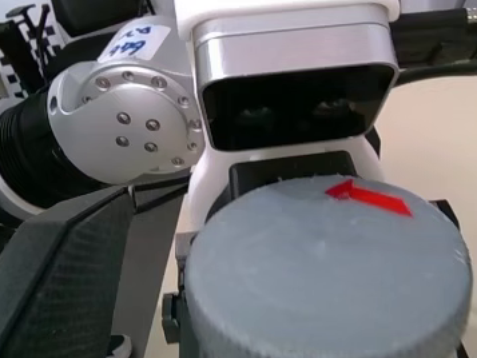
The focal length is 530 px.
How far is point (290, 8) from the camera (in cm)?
10.1
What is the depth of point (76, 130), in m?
0.213
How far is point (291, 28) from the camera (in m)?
0.100
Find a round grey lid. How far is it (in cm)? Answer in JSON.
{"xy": [328, 297], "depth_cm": 7.3}
